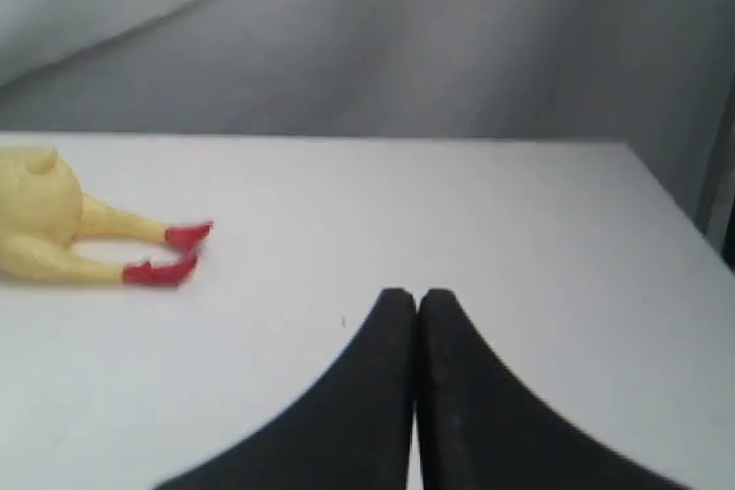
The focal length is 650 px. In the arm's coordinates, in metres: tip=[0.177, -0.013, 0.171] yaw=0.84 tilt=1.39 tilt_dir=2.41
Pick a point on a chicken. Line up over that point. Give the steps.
Chicken: at (38, 207)
Spot straight below the gripper: below the image
Gap right in the image: about -0.248 m
Gap up in the image: about 0.295 m
Image right, in the arm's axes = (cos(yaw), sin(yaw)) = (cos(0.84), sin(0.84)) = (0.667, 0.745)
Image up, in the arm's axes = (-sin(yaw), cos(yaw)) = (-0.745, 0.667)
Move = gap right * image right + gap up * image up = -0.248 * (0.667, 0.745) + 0.295 * (-0.745, 0.667) = (-0.385, 0.012) m
Target = tip + move = (0.177, -0.013) + (-0.385, 0.012) = (-0.208, -0.001) m
Distance to move = sqrt((-0.385)^2 + 0.012^2) = 0.385 m
Lined up to begin with (within 0.02 m)? 0.385 >= 0.02, so no
